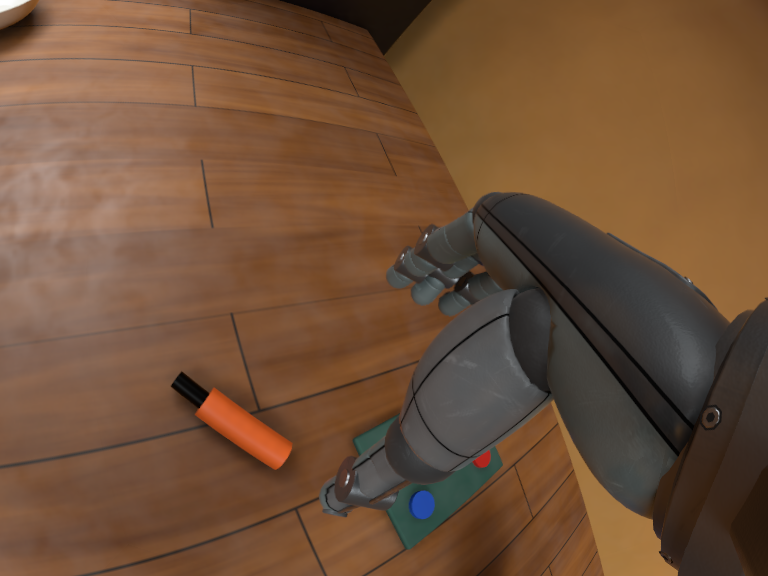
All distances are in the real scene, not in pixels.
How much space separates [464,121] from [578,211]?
1.207ft

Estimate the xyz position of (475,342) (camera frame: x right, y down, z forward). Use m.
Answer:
(0.022, 0.013, 0.088)

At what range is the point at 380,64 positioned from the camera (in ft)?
2.369

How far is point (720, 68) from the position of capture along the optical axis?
40.8cm

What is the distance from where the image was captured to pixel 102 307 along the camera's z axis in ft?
0.821

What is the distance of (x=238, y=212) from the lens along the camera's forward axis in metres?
0.369

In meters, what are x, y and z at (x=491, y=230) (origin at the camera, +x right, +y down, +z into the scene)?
(0.034, -0.018, 0.117)

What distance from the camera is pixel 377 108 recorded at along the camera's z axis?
623mm

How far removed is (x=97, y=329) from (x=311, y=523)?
9.45 inches

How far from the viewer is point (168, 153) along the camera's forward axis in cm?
34.3

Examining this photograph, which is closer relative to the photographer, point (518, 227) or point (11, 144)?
point (518, 227)

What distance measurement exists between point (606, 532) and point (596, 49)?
1073 millimetres

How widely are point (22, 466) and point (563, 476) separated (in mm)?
666

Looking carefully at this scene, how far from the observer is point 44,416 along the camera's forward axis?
0.188 metres

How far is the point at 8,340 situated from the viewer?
7.38 inches

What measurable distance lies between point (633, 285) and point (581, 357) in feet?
0.060

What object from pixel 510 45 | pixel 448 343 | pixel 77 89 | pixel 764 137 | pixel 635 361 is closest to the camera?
pixel 635 361

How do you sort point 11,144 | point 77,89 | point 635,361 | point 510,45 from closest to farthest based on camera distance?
point 635,361 < point 11,144 < point 77,89 < point 510,45

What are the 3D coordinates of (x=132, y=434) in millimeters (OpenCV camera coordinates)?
(-190, 111, 228)

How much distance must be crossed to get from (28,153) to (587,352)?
45.0 centimetres

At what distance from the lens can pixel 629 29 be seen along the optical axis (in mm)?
521

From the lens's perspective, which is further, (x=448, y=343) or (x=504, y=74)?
(x=504, y=74)
